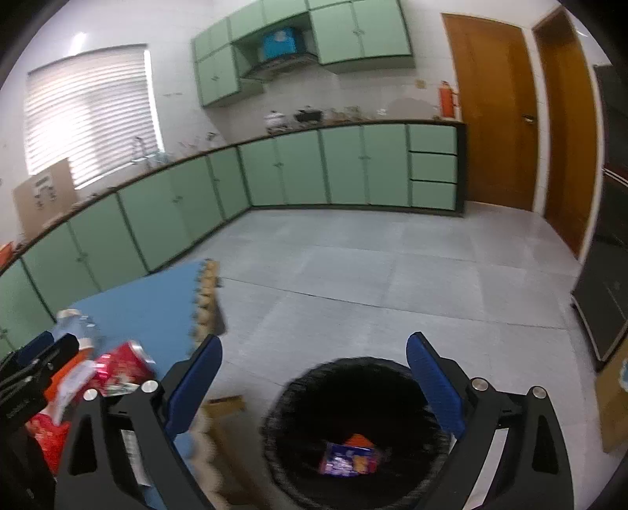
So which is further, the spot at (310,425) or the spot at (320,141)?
The spot at (320,141).
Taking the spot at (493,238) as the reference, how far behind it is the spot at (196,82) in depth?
61 cm.
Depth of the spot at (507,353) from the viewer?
66 cm.
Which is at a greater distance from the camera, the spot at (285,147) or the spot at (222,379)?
The spot at (285,147).
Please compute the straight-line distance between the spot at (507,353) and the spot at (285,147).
219 cm.
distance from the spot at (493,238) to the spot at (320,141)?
157 cm.
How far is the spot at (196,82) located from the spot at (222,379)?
306 cm.
